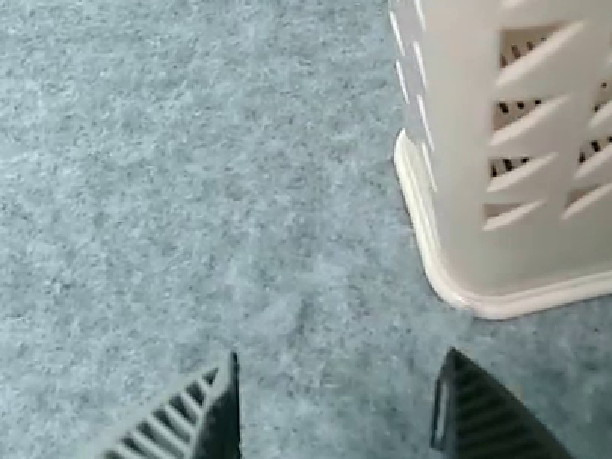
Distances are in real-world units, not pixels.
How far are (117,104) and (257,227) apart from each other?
7.7 centimetres

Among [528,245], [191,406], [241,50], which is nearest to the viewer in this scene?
[191,406]

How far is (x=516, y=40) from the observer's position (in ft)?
0.35

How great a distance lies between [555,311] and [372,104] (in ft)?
0.28

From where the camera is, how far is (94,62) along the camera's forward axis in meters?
0.25

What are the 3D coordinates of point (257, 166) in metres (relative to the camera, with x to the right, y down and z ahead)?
(-0.015, -0.020, 0.214)

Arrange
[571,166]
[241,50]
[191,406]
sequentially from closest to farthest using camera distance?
1. [191,406]
2. [571,166]
3. [241,50]

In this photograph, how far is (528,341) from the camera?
0.558 ft

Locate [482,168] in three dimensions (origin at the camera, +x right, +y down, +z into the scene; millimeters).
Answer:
(33, -11, 128)

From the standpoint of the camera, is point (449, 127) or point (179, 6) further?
point (179, 6)

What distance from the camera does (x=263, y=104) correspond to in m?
0.23

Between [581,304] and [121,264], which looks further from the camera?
[121,264]

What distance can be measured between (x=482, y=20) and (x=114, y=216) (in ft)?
0.49

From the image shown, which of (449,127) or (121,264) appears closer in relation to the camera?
(449,127)

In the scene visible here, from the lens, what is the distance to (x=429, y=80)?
4.33 inches

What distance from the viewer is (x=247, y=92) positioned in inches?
9.03

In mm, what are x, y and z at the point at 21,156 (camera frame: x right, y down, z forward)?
(-98, -25, 238)

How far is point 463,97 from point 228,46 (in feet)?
0.48

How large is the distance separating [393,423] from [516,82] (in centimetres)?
9.3

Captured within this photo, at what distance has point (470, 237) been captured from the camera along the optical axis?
0.15 metres

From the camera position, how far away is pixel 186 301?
196 mm

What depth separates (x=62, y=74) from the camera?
0.25m

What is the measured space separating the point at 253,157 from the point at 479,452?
0.13 meters
